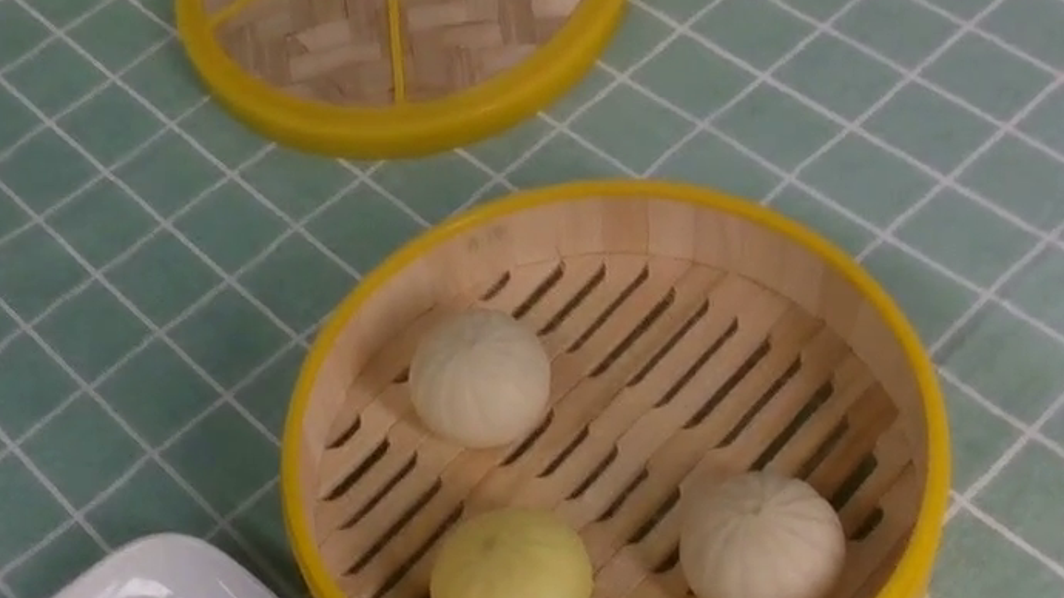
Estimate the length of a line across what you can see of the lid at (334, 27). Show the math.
Physical span ≈ 21.2 cm
Endpoints: (179, 27), (614, 27)
Span in the image = 614 - 179 = 435 px
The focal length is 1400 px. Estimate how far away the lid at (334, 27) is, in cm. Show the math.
Distance = focal length · physical span / span in the image = 1400 · 21.2 / 435 = 68.2 cm
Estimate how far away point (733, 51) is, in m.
0.65
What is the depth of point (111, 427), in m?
0.59
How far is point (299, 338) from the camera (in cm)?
59.9
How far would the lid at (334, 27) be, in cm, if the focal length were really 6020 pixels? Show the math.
Distance = focal length · physical span / span in the image = 6020 · 21.2 / 435 = 293.4 cm
